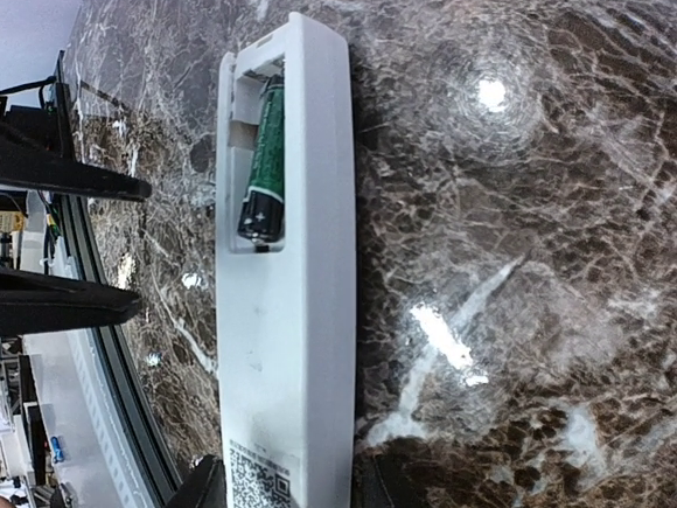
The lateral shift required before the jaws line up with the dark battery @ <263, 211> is 0.8 cm left.
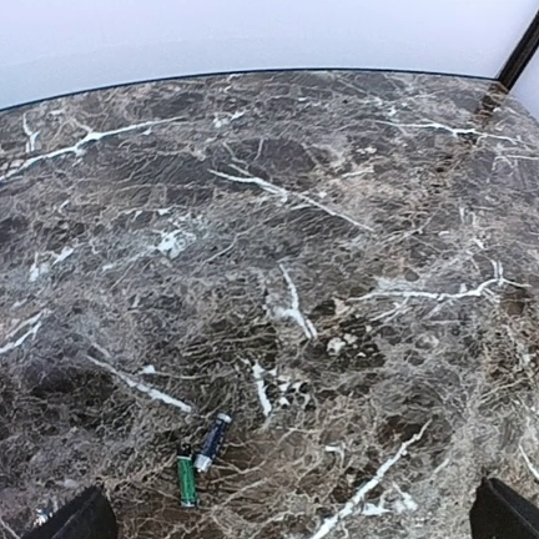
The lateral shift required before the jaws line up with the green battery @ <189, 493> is 6.4 cm left.
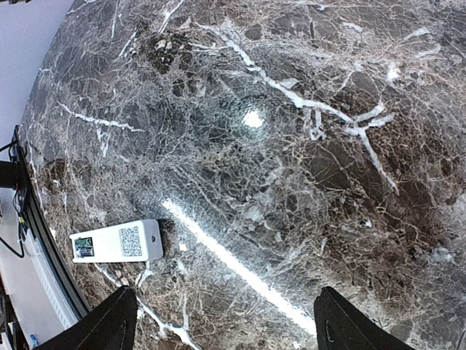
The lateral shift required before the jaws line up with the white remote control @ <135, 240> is 7.8 cm left.
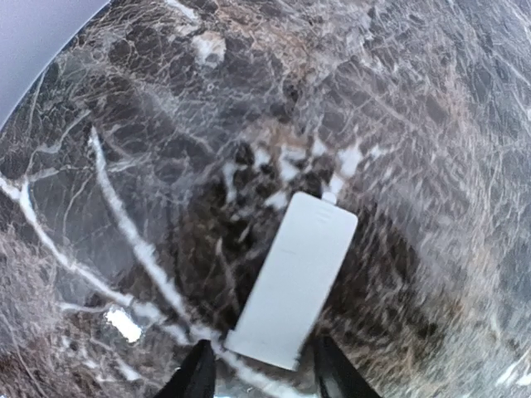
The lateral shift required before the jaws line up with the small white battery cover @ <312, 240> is 1.5 cm right.
